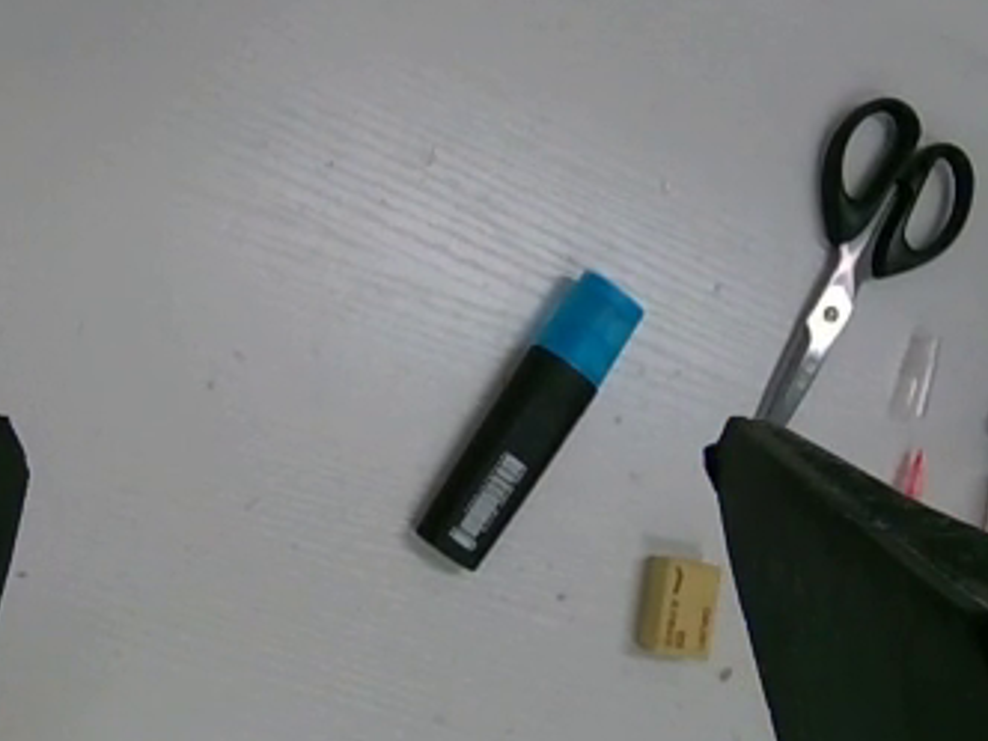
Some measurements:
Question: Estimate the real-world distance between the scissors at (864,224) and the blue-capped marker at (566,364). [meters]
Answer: They're about 0.138m apart.

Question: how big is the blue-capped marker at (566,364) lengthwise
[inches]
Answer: It measures roughly 4.1in.

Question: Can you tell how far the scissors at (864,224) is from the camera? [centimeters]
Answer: Maybe 43.1cm.

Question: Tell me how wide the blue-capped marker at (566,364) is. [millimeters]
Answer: It's about 25mm across.

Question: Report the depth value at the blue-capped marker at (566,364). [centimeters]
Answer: 37.9cm, roughly.

